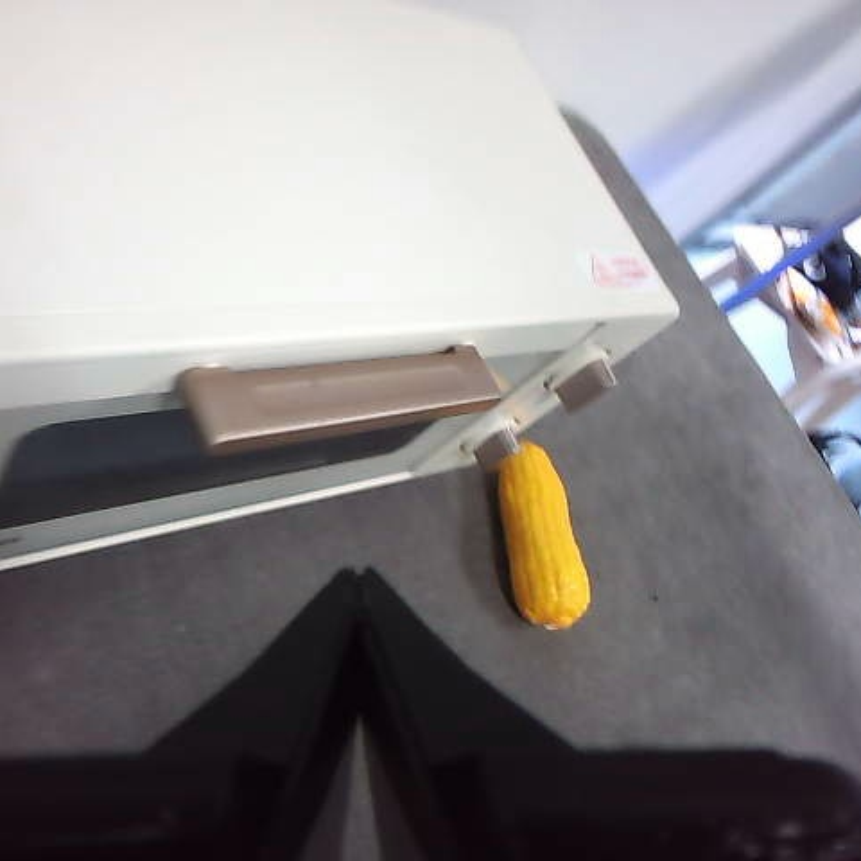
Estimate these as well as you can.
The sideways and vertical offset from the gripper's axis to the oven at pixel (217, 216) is five centimetres to the left and four centimetres up.
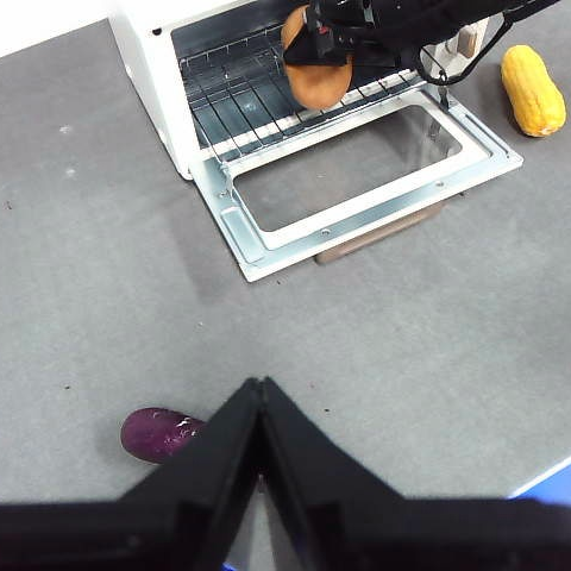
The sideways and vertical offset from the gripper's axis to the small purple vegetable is eight centimetres to the left and eighteen centimetres down.
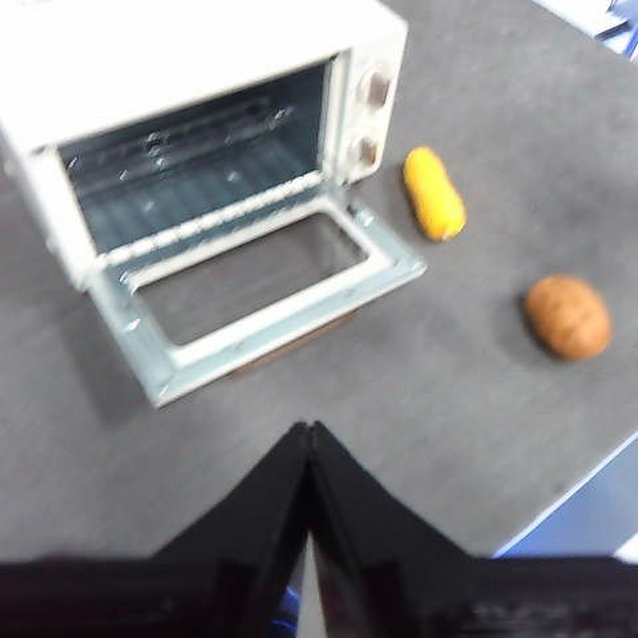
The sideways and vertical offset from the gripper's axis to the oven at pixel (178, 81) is ten centimetres to the left and eight centimetres up.
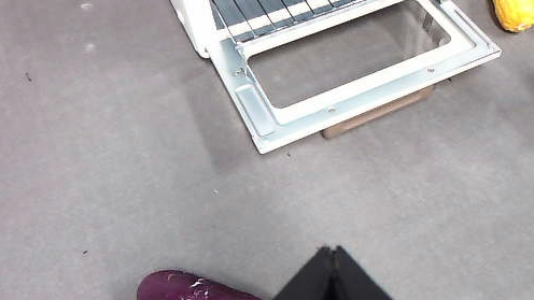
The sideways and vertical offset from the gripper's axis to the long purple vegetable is eleven centimetres to the left and eighteen centimetres down.
